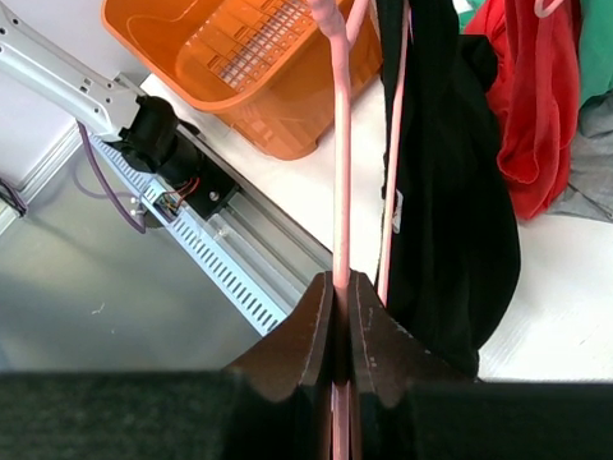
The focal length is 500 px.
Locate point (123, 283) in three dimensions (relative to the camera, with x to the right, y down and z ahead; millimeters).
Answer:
(-265, 77, 745)

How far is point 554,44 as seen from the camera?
33.2 cm

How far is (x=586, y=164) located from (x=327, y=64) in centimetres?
30.3

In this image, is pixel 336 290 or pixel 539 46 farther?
pixel 539 46

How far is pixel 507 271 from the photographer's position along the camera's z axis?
16.89 inches

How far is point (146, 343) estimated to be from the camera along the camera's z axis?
686mm

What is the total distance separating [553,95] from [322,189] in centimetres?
32.9

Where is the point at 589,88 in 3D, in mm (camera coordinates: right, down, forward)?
(240, -120, 402)

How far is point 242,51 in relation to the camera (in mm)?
794

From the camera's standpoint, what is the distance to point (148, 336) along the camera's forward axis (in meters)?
0.688

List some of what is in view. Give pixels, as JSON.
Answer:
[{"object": "pink hanger", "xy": [341, 155]}]

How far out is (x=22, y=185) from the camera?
93.0 cm

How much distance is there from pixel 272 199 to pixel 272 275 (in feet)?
0.356

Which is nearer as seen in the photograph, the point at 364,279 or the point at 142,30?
the point at 364,279

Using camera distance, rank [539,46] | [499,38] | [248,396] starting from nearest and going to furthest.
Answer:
[248,396], [539,46], [499,38]

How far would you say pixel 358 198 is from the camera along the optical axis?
62.3 cm

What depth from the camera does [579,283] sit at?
475mm

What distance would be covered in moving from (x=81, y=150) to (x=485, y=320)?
0.762 metres
